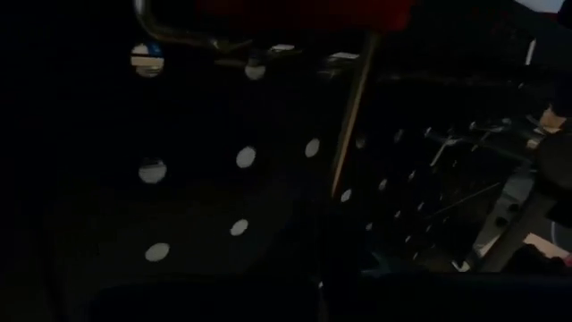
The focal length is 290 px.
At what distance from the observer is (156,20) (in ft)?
0.232

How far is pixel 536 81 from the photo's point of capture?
24.9 centimetres

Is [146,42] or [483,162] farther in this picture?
[483,162]

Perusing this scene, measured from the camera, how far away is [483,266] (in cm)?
20.9

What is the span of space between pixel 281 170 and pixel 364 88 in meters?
0.051

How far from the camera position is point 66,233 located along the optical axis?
0.080 metres

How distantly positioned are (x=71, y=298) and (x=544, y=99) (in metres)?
0.393

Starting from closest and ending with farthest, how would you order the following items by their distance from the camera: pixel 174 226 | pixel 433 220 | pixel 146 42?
pixel 146 42 < pixel 174 226 < pixel 433 220

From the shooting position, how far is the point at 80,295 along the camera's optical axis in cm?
9.0

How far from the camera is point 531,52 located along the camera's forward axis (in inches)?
8.39

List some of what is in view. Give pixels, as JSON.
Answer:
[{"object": "thin metal shaft", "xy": [351, 116]}]

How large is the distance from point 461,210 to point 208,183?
0.287 meters

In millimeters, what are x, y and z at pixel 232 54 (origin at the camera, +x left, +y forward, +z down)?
(17, 86, -33)

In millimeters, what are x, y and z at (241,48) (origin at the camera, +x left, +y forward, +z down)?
(14, 87, -35)

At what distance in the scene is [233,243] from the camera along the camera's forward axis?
121mm

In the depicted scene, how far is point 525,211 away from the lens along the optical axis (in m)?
0.181

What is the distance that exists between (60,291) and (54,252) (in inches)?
0.57

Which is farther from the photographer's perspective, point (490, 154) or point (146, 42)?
point (490, 154)
